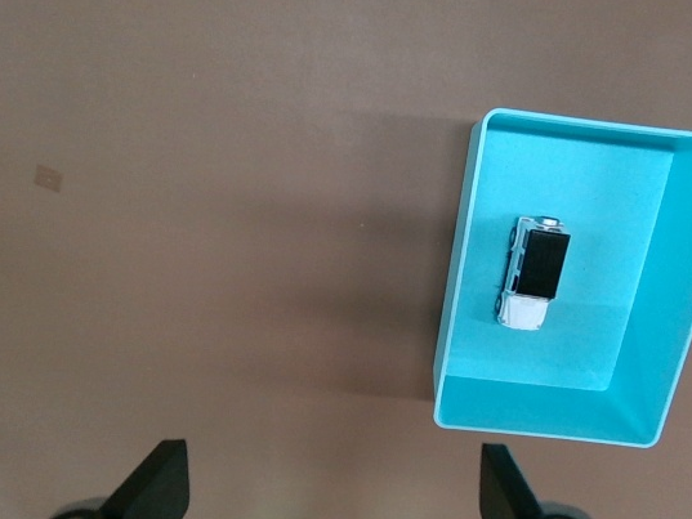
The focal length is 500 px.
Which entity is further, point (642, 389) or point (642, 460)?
point (642, 460)

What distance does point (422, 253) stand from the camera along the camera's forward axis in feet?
1.87

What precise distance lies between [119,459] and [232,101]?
487 millimetres

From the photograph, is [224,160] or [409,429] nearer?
[224,160]

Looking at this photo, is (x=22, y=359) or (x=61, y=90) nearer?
(x=61, y=90)

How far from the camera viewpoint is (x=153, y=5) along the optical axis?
52.1 cm

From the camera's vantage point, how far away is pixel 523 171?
538 mm

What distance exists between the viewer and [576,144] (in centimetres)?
52.6

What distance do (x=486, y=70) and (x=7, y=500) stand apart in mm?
828

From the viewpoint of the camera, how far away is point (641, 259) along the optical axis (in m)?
0.55

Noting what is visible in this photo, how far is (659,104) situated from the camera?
0.51 metres

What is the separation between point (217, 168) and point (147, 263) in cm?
14.2

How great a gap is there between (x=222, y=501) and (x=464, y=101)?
596 millimetres

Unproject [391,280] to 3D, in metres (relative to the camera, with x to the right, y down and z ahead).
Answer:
(0.053, 0.024, 0.579)

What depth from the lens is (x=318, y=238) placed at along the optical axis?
571mm

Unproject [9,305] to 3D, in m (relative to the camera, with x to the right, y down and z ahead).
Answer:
(-0.406, 0.057, 0.618)

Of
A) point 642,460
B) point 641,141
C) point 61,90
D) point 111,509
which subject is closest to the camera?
point 111,509

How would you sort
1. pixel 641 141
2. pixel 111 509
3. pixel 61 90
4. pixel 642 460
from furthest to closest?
pixel 642 460, pixel 61 90, pixel 641 141, pixel 111 509

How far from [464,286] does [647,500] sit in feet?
1.31

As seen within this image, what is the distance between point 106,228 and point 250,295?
0.591 ft

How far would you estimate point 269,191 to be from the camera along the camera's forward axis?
0.56m

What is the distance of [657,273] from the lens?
0.53 meters

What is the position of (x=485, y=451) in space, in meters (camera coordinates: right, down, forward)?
(0.041, 0.056, 0.142)
